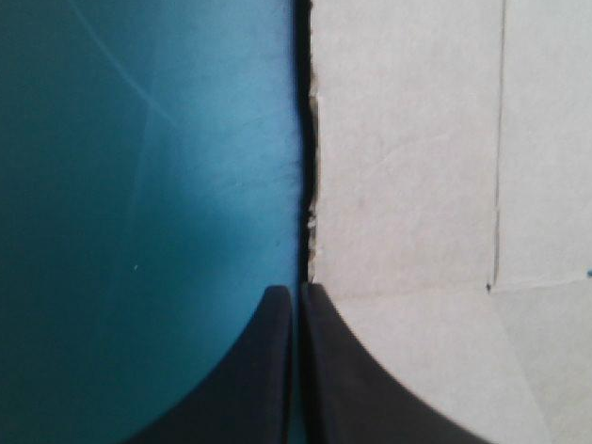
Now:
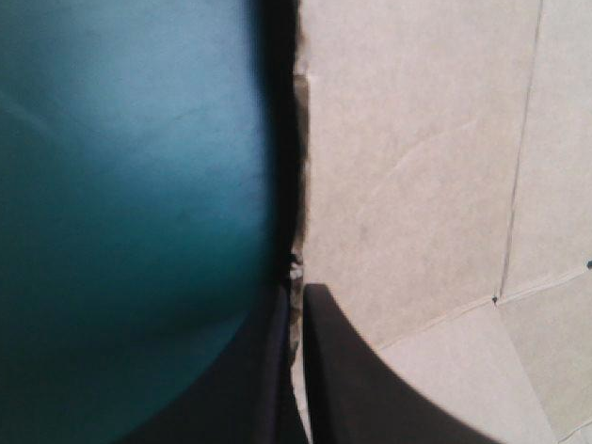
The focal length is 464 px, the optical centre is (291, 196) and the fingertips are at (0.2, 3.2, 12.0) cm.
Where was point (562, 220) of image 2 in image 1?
[552, 227]
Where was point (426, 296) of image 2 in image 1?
[417, 267]
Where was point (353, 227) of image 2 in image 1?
[353, 198]
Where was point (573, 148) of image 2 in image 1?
[554, 167]
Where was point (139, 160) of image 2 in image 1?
[221, 146]
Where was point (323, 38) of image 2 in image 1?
[326, 75]
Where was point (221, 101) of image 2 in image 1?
[271, 115]
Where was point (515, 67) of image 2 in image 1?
[482, 97]
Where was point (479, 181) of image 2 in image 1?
[458, 181]
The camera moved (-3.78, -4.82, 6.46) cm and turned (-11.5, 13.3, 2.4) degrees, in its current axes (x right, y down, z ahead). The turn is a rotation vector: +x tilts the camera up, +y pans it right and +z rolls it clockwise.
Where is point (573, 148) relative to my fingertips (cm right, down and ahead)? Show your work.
Same point in image 1: (554, 167)
Lens distortion: small
With the camera's turn undone = (554, 167) rotated by (11.5, -13.3, -2.4) degrees = (429, 70)
Parallax in x = 429 - 573 = -144 px
Pixels from centre = 429 - 291 = 138 px
Depth = (focal length * move right - pixels from centre * move ahead) / parallax = (464 * (-3.78) - 138 * 6.46) / (-144) = (-1753.92 - 891.48) / (-144) = -2645.4 / (-144) = 18.4 cm
Right of the camera = (x - centre x) * depth / focal length = (573 - 291) * 18.4 / 464 = 11.2 cm
Down from the camera = (y - centre y) * depth / focal length = (148 - 196) * 18.4 / 464 = -1.9 cm
From the fingertips = (right, down, depth) - fingertips = (11.2, -1.9, 18.4) - (0.2, 3.2, 12.0) = (11.0, -5.1, 6.4) cm
Between the fingers? no
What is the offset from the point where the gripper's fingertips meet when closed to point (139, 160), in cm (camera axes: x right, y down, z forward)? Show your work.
Same point in image 1: (221, 146)
Lens distortion: small
With the camera's turn undone = (221, 146) rotated by (11.5, -13.3, -2.4) degrees = (94, 47)
Parallax in y = 47 - 160 = -113 px
Pixels from centre = 47 - 196 = -149 px
Depth = (focal length * move down - pixels from centre * move ahead) / parallax = (464 * (-4.82) - (-149) * 6.46) / (-113) = (-2236.48 - (-962.54)) / (-113) = -1273.94 / (-113) = 11.3 cm
Right of the camera = (x - centre x) * depth / focal length = (139 - 291) * 11.3 / 464 = -3.7 cm
Down from the camera = (y - centre y) * depth / focal length = (160 - 196) * 11.3 / 464 = -0.9 cm
From the fingertips = (right, down, depth) - fingertips = (-3.7, -0.9, 11.3) - (0.2, 3.2, 12.0) = (-3.9, -4.1, -0.7) cm
Between the fingers? no
